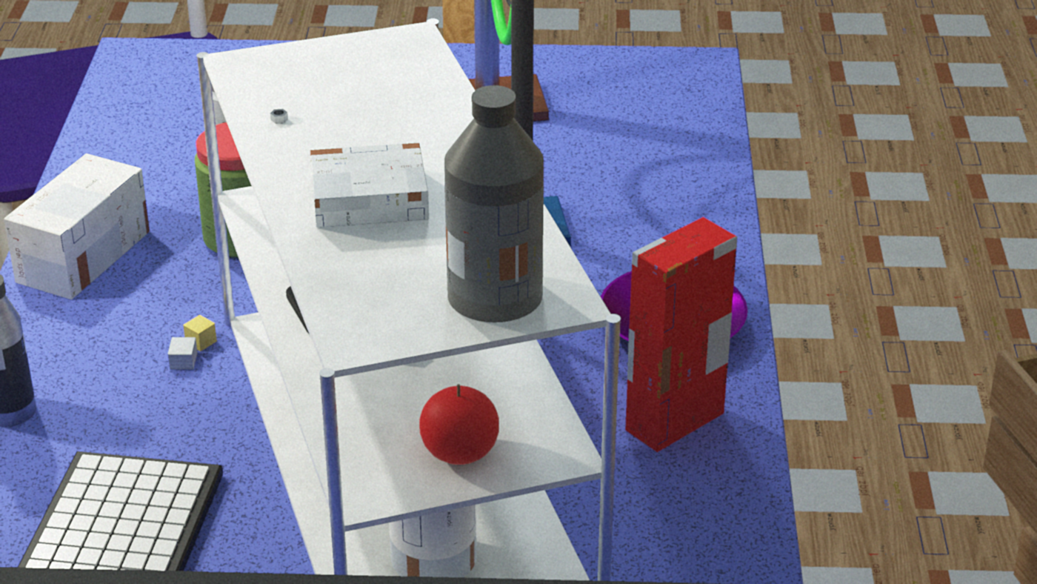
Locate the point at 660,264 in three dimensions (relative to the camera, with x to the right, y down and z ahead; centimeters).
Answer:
(11.7, -2.2, 163.3)

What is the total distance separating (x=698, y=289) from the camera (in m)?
1.665

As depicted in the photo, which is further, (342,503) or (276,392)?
(276,392)

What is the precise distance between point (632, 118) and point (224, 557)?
802 millimetres

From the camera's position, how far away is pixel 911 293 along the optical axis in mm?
3565

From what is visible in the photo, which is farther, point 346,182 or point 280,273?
point 280,273

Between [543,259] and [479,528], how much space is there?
0.287m

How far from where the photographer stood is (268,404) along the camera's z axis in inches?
70.08

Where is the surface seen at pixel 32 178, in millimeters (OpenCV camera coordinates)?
(-738, -172, 3012)

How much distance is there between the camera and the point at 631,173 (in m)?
2.113

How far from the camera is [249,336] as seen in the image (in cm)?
186.4

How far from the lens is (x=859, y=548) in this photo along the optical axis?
3.015 meters

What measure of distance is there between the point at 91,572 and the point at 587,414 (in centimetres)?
90.1

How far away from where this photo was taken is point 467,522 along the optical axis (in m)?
1.560

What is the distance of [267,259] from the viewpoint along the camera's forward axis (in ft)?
5.635

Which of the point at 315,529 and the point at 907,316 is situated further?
the point at 907,316

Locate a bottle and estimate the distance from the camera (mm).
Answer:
(494, 213), 1349 mm

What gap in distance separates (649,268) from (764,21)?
2.879m
